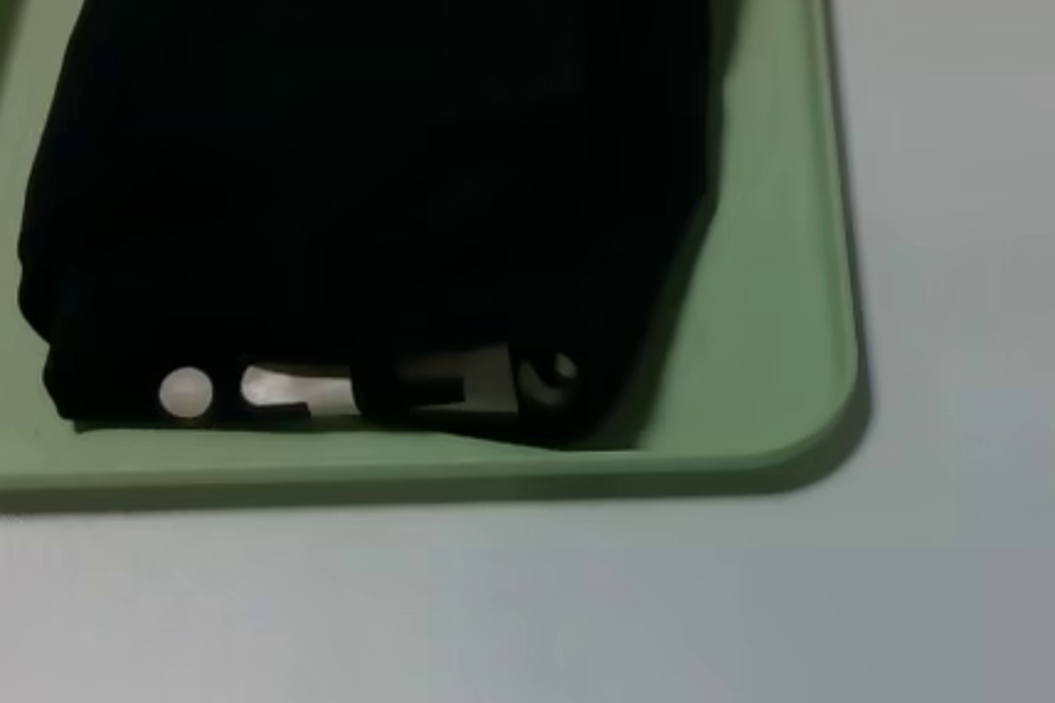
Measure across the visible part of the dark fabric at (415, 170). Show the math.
True size ≈ 17.0 cm
Edge pixels: (41, 155), (706, 182)
Size in pixels = √((706 − 41)² + (182 − 155)²) = 666 px
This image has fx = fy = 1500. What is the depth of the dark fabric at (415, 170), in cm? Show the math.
Distance from the camera = focal length × true size ÷ size in pixels = 1500 × 17.0 ÷ 666 = 38.3 cm
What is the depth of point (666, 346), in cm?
40.6
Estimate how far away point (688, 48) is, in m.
0.44
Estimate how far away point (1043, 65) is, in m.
0.47
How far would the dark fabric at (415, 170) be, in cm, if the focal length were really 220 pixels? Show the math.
Distance from the camera = focal length × true size ÷ size in pixels = 220 × 17.0 ÷ 666 = 5.6 cm
